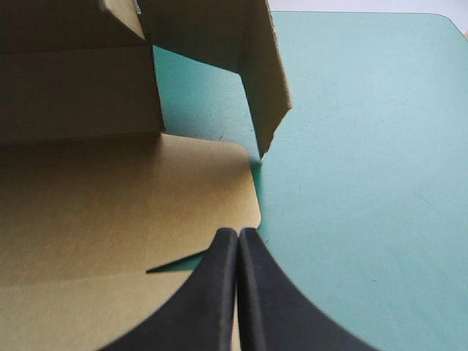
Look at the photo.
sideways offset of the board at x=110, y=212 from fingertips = 11.1 centimeters left
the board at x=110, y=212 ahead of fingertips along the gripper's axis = 18.3 centimeters
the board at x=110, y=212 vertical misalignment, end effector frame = 8.7 centimeters down
